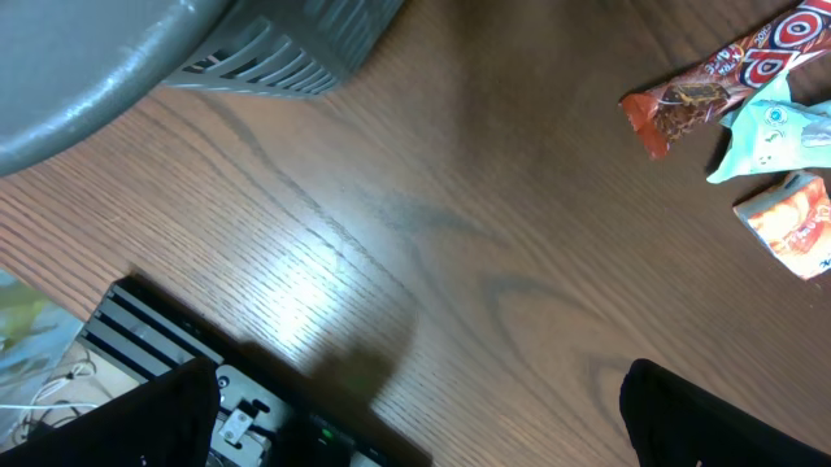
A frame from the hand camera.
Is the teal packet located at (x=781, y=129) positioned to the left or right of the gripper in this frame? Right, I think.
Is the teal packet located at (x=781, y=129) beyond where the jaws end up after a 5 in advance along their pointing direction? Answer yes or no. Yes.
